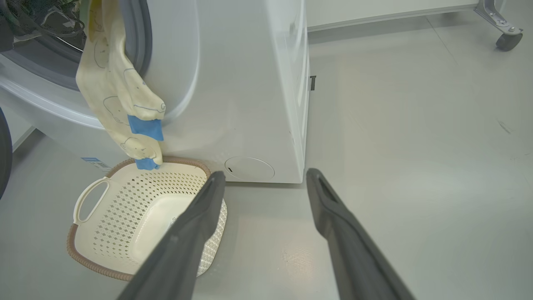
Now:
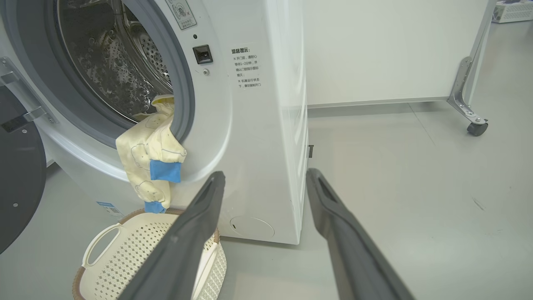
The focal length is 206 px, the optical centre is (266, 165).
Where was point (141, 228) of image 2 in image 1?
[133, 180]
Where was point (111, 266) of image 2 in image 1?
[107, 220]
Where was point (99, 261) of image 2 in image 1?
[92, 217]
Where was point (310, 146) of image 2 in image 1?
[312, 77]
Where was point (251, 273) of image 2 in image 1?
[253, 216]
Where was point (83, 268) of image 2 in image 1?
[75, 225]
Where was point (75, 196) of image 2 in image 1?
[67, 157]
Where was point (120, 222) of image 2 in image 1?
[107, 175]
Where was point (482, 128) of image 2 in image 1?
[515, 39]
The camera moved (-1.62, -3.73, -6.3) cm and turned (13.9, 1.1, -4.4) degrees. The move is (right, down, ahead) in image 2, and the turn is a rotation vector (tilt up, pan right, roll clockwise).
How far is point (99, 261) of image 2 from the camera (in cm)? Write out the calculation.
Same point in image 1: (92, 217)
Lens distortion: too large to triangulate
Depth by eye ≈ 46.5 cm
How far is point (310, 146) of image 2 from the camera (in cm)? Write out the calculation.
Same point in image 1: (312, 77)
Lens distortion: small
Corrected for the turn = (312, 77) rotated by (-13.9, -1.1, 4.4) degrees = (309, 135)
Disparity in y = 135 − 146 = -11 px
Pixels from centre = 135 − 165 = -30 px
Depth = (focal length × move down − pixels from centre × move ahead) ÷ disparity = (206 × (-3.73) − (-30) × (-6.3)) ÷ (-11) = (-768.38 − 189) ÷ (-11) = -957.38 ÷ (-11) = 87.0 cm
